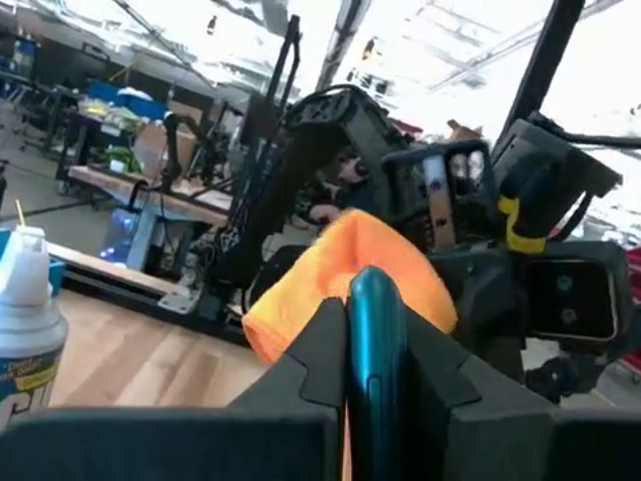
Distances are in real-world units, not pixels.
Euclidean distance point x=86, y=458 to point x=207, y=376:
60.0 centimeters.
camera depth of point x=450, y=229:
22.1 centimeters.
point-to-point distance point x=494, y=397–point x=38, y=354:
27.9 centimeters.
camera distance difference point x=152, y=307 vs point x=207, y=376:
11.5 centimeters.
point x=86, y=458 depth (from camera):
3.6 centimeters.
depth of point x=38, y=354:
25.5 centimeters.
closest to lens, point x=2, y=274 or point x=494, y=397:
Point x=494, y=397.
